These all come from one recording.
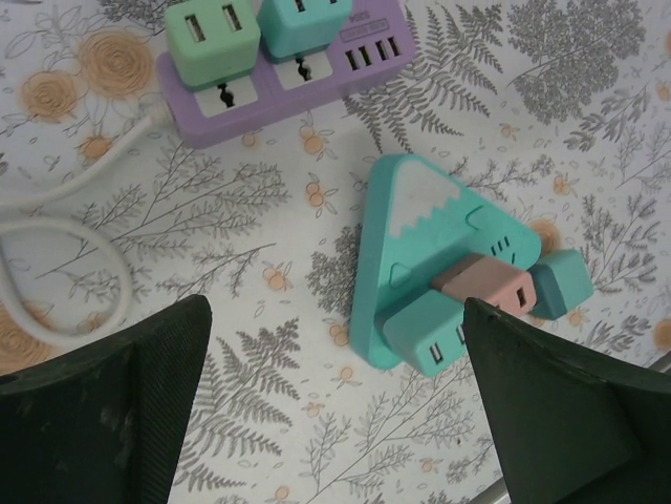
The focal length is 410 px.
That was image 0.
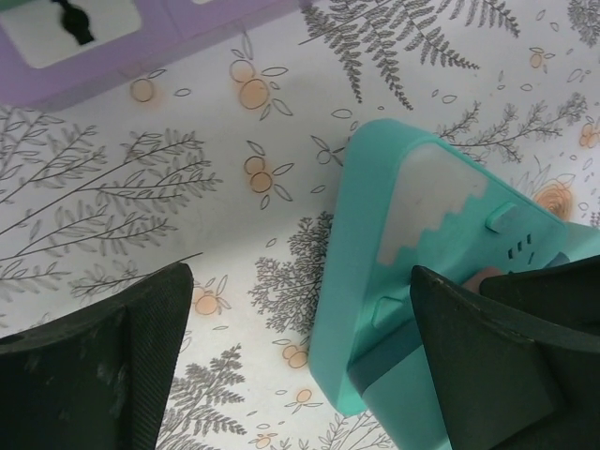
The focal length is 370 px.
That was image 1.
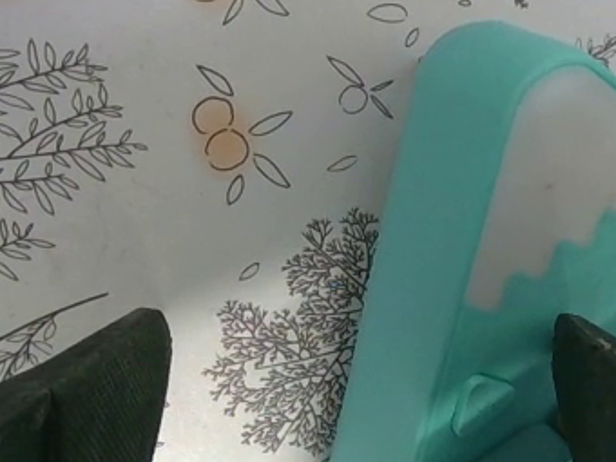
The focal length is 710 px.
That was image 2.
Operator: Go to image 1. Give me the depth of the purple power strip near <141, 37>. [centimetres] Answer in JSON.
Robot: {"result_cm": 10.8}
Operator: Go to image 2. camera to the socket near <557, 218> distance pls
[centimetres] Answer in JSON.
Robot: {"result_cm": 13.5}
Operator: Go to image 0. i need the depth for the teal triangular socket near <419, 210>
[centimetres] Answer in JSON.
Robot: {"result_cm": 25.1}
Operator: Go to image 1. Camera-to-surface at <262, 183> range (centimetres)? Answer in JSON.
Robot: {"result_cm": 16.3}
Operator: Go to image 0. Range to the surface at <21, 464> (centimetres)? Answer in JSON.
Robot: {"result_cm": 6.3}
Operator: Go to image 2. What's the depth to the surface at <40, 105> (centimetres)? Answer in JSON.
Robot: {"result_cm": 14.4}
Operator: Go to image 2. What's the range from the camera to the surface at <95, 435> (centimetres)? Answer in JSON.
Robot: {"result_cm": 11.0}
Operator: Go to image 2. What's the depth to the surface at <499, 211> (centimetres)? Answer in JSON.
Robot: {"result_cm": 12.7}
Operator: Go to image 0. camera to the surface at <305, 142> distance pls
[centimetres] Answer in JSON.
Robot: {"result_cm": 27.8}
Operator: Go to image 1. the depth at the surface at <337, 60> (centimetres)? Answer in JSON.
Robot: {"result_cm": 16.0}
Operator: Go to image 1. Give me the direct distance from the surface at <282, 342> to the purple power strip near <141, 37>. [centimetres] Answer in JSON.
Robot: {"result_cm": 14.6}
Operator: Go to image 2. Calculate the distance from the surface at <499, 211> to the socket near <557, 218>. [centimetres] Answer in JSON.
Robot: {"result_cm": 1.5}
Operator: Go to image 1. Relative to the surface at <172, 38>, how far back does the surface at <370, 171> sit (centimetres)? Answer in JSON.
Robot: {"result_cm": 2.3}
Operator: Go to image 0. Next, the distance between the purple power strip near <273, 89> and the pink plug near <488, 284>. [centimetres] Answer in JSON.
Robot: {"result_cm": 16.8}
